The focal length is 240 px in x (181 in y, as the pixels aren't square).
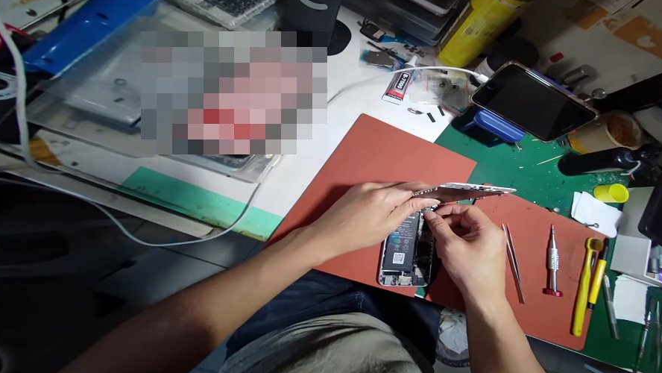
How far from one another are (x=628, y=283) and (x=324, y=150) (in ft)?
1.807

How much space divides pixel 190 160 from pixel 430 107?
315 mm

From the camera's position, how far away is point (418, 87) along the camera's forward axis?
12.78 inches

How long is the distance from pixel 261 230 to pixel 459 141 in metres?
0.307

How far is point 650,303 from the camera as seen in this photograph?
0.302 metres

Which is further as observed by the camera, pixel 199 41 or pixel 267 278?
pixel 199 41

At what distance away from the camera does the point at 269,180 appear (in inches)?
11.70

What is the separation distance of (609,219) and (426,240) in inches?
13.18

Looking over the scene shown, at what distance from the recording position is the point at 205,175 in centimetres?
30.3

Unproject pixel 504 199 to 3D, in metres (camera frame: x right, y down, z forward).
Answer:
(0.254, 0.026, 0.306)

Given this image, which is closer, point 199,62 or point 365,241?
point 365,241

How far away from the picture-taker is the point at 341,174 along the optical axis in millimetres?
301

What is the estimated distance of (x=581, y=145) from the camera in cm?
31.3

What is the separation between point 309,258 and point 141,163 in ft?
0.743

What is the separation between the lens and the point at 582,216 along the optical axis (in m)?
0.307

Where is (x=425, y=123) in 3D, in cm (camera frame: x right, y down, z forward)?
(13.8, -12.1, 32.0)

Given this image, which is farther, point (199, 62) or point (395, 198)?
point (199, 62)

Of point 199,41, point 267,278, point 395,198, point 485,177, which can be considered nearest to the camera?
point 395,198

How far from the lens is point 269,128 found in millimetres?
277

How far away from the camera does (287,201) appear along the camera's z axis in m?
0.300

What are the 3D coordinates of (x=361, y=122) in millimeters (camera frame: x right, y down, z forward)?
(42, -114, 310)

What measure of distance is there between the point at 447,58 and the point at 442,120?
0.131m

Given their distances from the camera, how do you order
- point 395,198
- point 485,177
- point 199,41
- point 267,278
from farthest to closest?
point 485,177 > point 199,41 > point 267,278 > point 395,198
